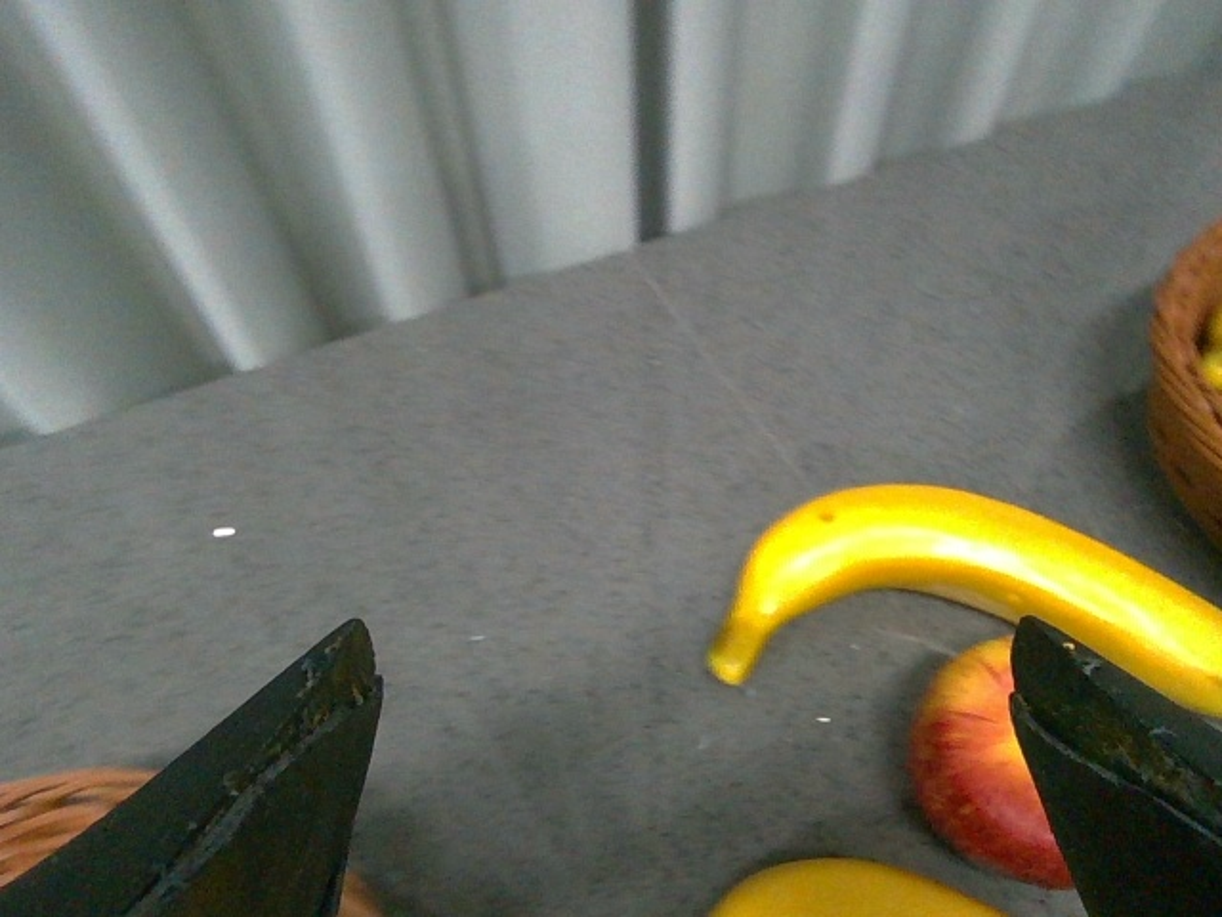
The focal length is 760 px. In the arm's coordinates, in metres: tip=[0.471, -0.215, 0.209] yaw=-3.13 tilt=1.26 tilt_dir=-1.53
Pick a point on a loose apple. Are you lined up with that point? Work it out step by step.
Loose apple: pixel (986, 763)
Going straight down, the gripper lands: below the image
Gap right in the image ≈ 0.092 m
Gap up in the image ≈ 0.031 m
Image right, in the arm's axes = (cos(yaw), sin(yaw)) = (cos(-3.13), sin(-3.13)) = (-1.000, -0.012)
Image up, in the arm's axes = (-sin(yaw), cos(yaw)) = (0.012, -1.000)
Move = gap right × image right + gap up × image up = 0.092 × (-1.000, -0.012) + 0.031 × (0.012, -1.000) = (-0.092, -0.032) m
Target = tip + move = (0.471, -0.215) + (-0.092, -0.032) = (0.379, -0.247) m
Distance to move = √((-0.092)² + (-0.032)²) = 0.097 m
Lined up (within 0.02 m)? 0.097 ≥ 0.02, so no
